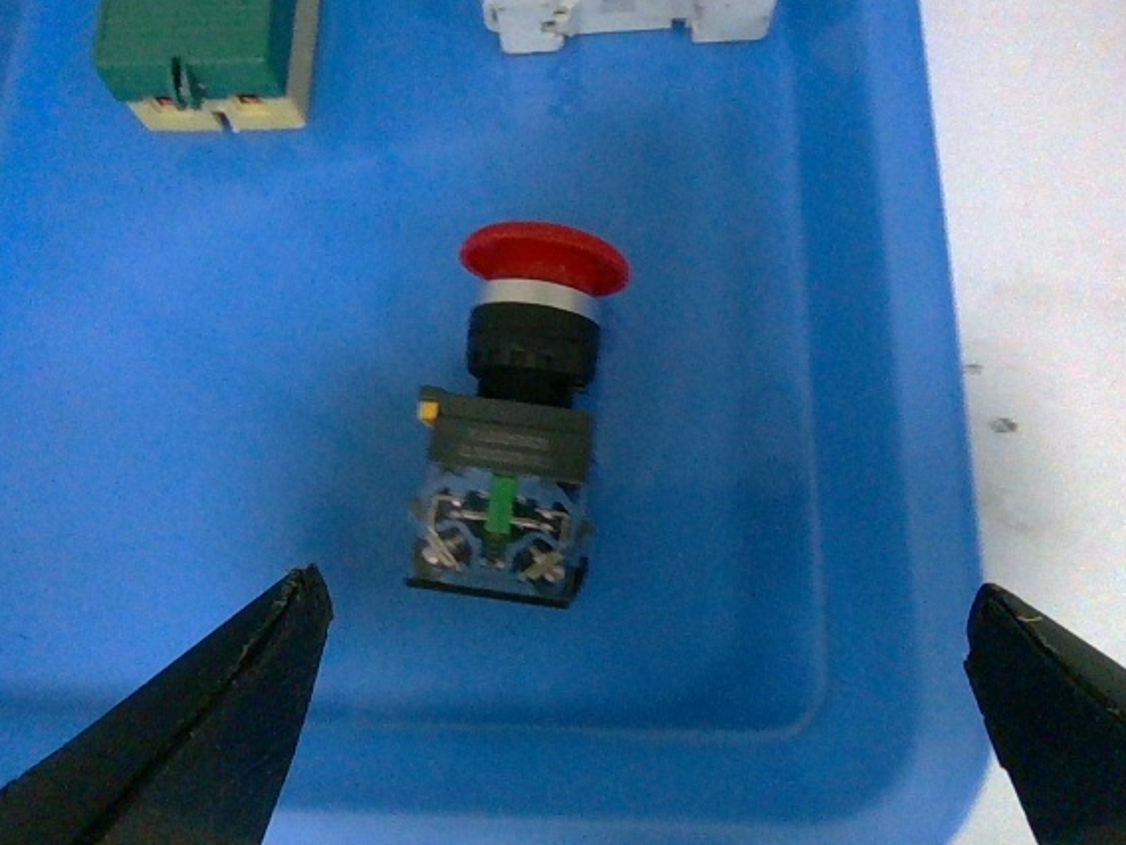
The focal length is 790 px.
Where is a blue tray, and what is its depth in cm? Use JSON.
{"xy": [193, 328], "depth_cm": 19.9}
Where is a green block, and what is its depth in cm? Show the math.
Location: (197, 12)
Opposite edges: (100, 14), (294, 14)
Apparent span = 294 − 100 = 194 px
Physical span ≈ 4.5 cm
Distance from the camera = focal length × physical span / apparent span = 790 × 4.5 / 194 = 18.3 cm
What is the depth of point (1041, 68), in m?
0.211
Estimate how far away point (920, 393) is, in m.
0.160
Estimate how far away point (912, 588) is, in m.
0.149
